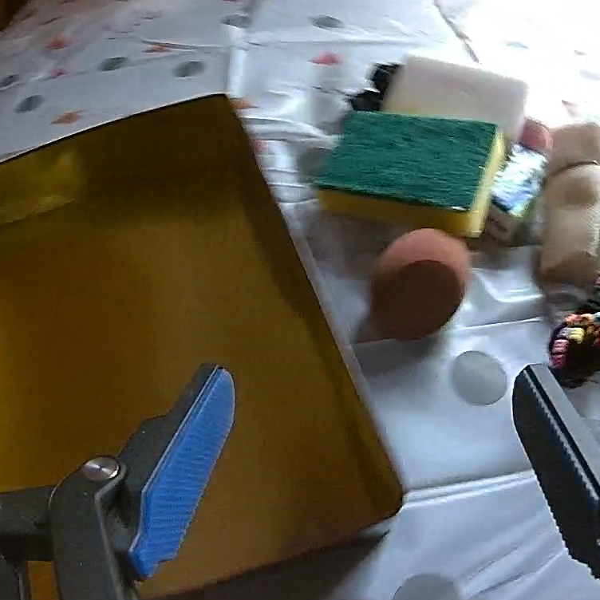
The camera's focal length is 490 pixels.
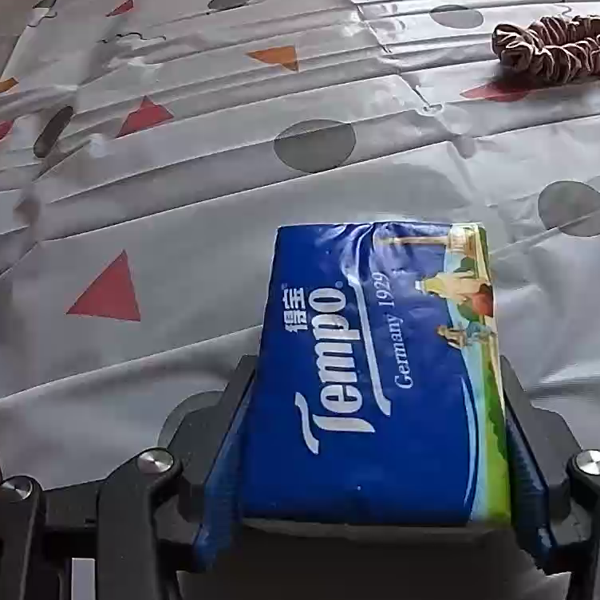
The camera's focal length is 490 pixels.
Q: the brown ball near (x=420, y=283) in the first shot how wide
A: 4.8 centimeters
